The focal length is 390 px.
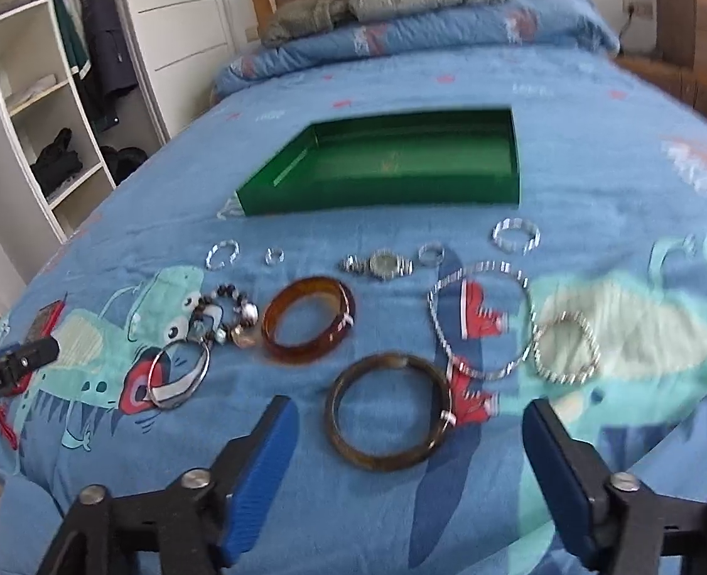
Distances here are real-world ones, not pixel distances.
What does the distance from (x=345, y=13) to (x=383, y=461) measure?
59.81 inches

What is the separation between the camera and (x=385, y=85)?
80.9 cm

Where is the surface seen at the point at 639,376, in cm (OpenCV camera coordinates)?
(16.9, 5.3, 18.1)

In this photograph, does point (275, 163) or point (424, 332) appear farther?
point (275, 163)

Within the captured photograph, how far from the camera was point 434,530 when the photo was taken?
16.2 cm

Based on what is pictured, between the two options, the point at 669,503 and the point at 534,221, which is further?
the point at 534,221

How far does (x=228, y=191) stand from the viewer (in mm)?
515

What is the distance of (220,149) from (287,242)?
46.3 centimetres

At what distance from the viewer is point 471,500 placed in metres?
0.165

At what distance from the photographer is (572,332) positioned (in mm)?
216

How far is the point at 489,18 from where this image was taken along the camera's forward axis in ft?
3.495

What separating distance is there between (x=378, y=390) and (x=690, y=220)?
0.318m

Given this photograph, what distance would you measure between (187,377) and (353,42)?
134.1cm

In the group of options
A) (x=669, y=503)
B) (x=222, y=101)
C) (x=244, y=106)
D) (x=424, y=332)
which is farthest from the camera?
(x=222, y=101)

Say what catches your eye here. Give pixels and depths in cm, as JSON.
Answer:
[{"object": "green tray", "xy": [383, 185], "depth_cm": 35.5}, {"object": "bed", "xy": [621, 136], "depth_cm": 41.0}]

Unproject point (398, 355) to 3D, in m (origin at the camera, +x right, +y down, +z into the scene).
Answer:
(0.027, 0.042, 0.236)

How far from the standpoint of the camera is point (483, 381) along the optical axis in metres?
0.214

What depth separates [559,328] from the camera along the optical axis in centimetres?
22.2
